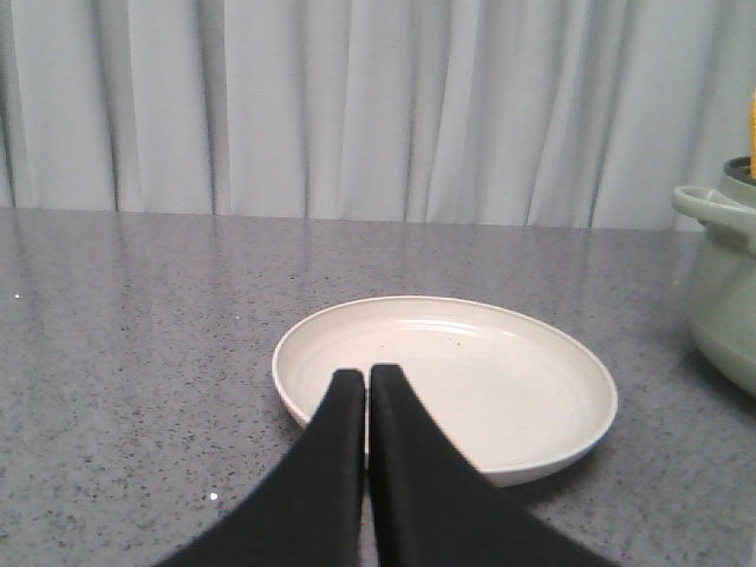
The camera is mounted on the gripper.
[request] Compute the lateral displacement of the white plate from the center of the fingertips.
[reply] 9.6 cm right
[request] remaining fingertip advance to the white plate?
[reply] 19.7 cm
